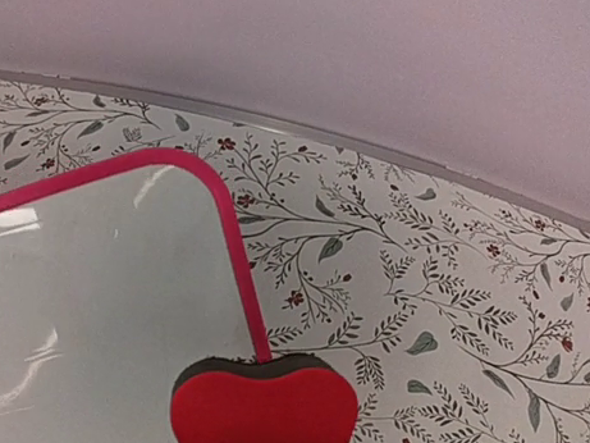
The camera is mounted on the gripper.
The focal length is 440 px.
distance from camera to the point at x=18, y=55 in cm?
46.4 centimeters.
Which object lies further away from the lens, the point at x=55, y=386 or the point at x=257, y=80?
The point at x=257, y=80.
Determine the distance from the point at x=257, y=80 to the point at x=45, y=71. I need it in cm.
28.6 centimeters.
